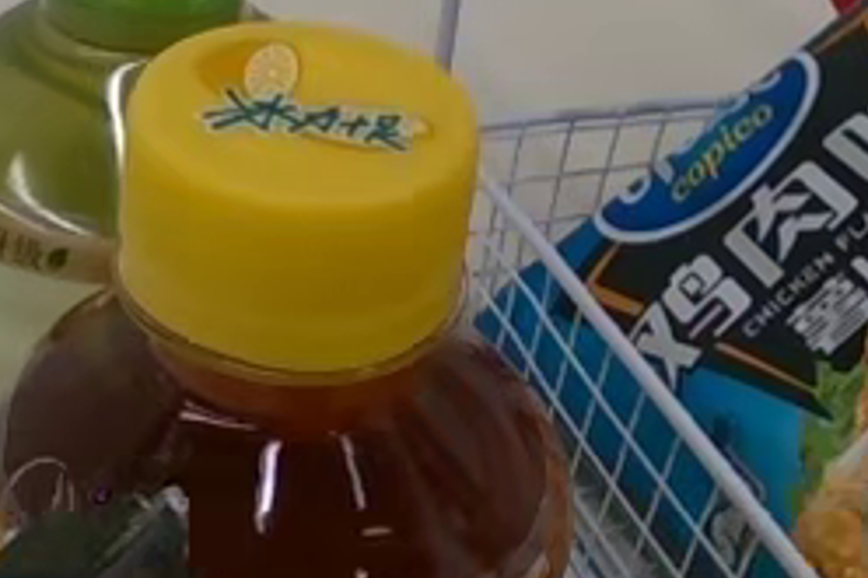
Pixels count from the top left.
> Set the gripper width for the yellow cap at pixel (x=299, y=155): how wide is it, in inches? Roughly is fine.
roughly 1 inch
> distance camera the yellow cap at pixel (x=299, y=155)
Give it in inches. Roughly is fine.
4 inches.
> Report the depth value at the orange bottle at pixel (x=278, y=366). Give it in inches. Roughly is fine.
5 inches from the camera.
